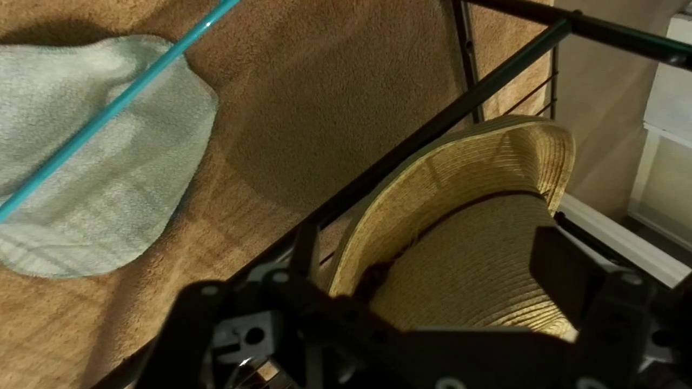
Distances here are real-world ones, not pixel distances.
Can you measure the spot at (585, 344) to the spot at (231, 191)? No need to be exact.
Answer:
35 centimeters
What distance separates the spot at (305, 287) from the spot at (99, 62)? No need to be exact.
Answer:
23 centimeters
What's the as-the-crow-flies distance from the spot at (246, 348) to the spot at (565, 301)? No need to be exact.
Answer:
11 centimeters
Quick one: depth of the spot at (99, 62)? No need to be exact.
Answer:
25 centimeters
